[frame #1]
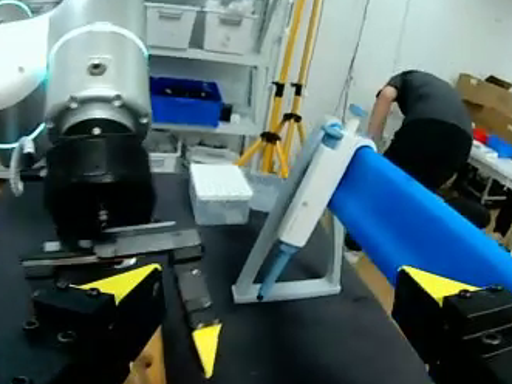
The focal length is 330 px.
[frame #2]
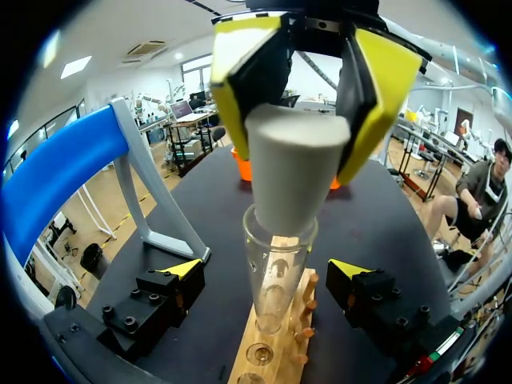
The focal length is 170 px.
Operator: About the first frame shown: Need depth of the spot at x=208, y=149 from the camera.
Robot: The camera is 214.7 centimeters from the spot at x=208, y=149.
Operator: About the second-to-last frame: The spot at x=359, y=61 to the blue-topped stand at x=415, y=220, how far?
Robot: Roughly 257.3 centimeters in a straight line.
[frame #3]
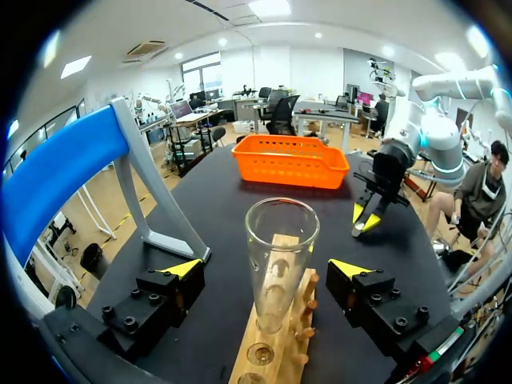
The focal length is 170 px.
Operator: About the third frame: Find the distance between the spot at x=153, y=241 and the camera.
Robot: Somewhere near 27.7 centimeters.
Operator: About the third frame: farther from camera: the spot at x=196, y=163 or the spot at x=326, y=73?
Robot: I think the spot at x=326, y=73.
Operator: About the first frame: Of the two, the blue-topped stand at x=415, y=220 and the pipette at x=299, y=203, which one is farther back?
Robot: the pipette
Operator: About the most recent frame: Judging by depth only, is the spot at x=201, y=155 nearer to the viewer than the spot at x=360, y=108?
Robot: yes
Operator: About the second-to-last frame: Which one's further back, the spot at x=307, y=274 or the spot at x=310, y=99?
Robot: The spot at x=310, y=99 is the farther one.
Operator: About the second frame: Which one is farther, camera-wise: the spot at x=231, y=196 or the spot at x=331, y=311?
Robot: The spot at x=231, y=196 is further.
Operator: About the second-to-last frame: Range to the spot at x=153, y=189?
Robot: It's 18.1 centimeters away.
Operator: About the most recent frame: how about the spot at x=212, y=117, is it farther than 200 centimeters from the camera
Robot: yes
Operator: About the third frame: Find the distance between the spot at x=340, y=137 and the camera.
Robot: It's 335.2 centimeters away.
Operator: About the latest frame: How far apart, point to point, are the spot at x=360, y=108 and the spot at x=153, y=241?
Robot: Approximately 490.7 centimeters.
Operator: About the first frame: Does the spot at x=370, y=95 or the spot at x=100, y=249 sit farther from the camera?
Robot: That would be the spot at x=370, y=95.
